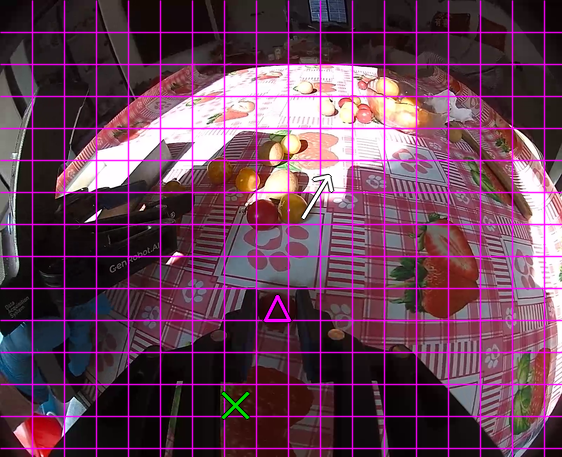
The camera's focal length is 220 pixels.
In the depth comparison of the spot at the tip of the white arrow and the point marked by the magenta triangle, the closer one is the point marked by the magenta triangle.
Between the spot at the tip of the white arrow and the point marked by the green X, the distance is 18.9 centimetres.
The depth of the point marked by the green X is 9.6 centimetres.
